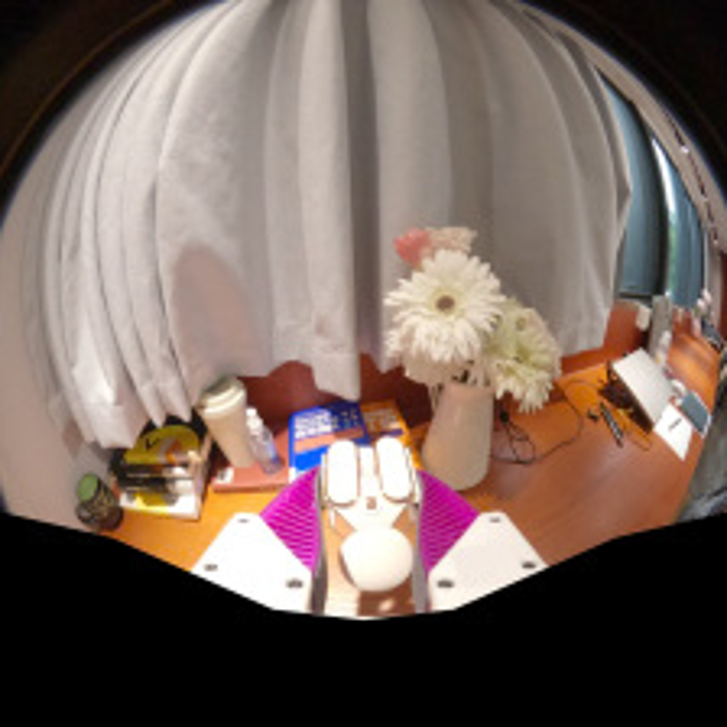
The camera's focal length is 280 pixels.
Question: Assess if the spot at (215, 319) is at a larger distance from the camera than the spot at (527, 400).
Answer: Yes

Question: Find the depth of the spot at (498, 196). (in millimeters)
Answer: 413

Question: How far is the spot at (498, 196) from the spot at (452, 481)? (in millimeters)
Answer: 511

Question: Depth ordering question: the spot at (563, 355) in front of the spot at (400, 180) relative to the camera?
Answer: No

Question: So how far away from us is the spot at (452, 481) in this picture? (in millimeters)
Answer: 420

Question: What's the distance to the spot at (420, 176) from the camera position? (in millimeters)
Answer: 309

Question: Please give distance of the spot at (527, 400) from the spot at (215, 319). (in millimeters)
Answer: 403

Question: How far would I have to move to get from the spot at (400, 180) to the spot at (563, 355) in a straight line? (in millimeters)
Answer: 451

